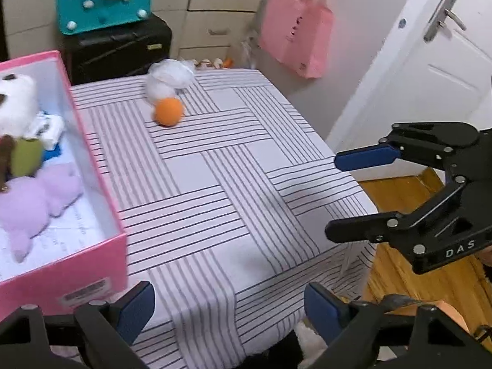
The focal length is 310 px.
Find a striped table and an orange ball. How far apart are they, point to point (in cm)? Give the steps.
Striped table: at (223, 206), depth ≈ 38.0 cm
Orange ball: at (169, 111), depth ≈ 41.2 cm
Difference across the image ≈ 15.3 cm
Depth difference = 41.2 − 38.0 = 3.2 cm
Total distance = √(difference across the image² + depth difference²) = √(15.3² + 3.2²) = 15.6 cm
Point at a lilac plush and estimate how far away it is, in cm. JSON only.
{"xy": [34, 203], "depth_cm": 27.6}
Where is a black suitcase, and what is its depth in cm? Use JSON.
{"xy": [118, 47], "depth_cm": 82.9}
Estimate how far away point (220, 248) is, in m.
0.346
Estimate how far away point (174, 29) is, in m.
1.099
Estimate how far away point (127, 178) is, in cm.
36.6
